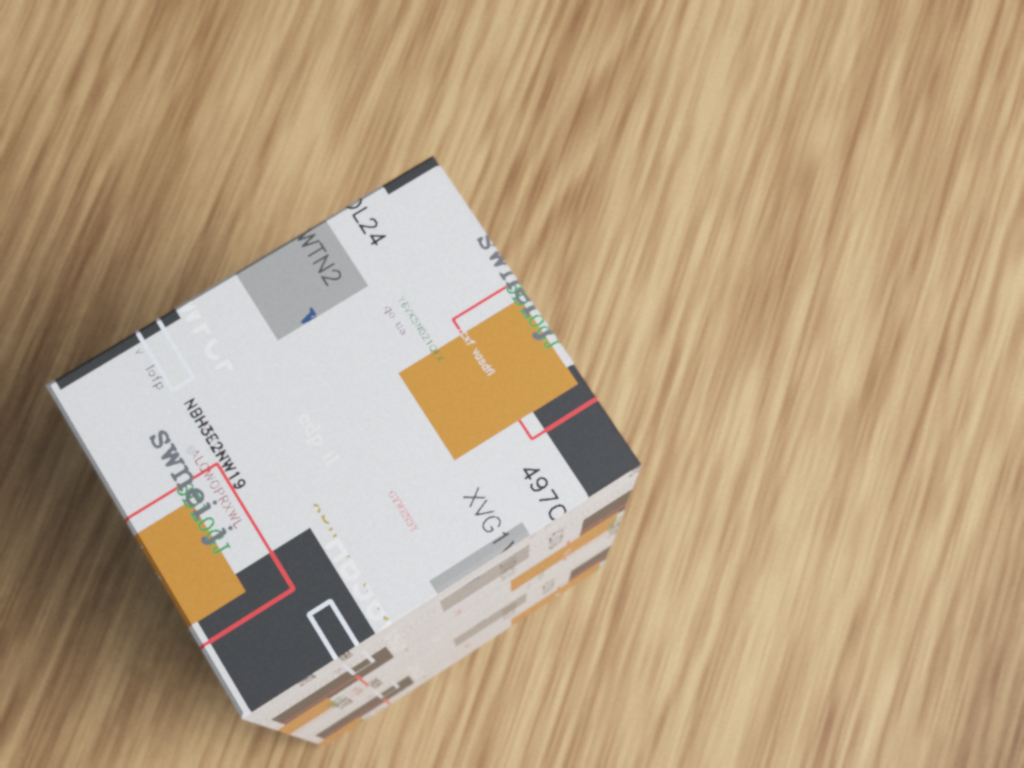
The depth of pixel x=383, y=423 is 11.2 inches.
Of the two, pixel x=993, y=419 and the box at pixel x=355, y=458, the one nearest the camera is the box at pixel x=355, y=458.
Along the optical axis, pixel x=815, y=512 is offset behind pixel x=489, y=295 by 4.6 inches.
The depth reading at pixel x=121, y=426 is 11.2 inches.
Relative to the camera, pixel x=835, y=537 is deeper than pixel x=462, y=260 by 4.5 inches.
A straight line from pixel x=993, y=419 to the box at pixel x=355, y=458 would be 7.8 inches long.
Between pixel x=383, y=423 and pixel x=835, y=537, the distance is 6.4 inches.
